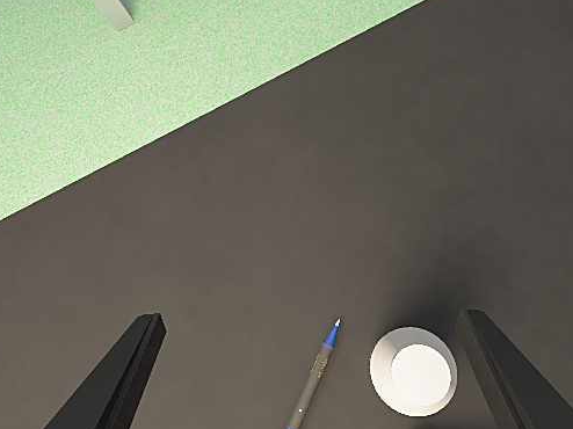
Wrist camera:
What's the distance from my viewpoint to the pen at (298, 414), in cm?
28.5 cm.
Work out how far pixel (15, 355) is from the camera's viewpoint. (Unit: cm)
36.5 cm.
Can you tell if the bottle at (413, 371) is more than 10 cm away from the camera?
Yes.
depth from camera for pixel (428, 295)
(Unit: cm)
30.5 cm.
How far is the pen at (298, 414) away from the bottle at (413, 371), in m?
0.135 m.
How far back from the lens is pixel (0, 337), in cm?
37.5 cm.
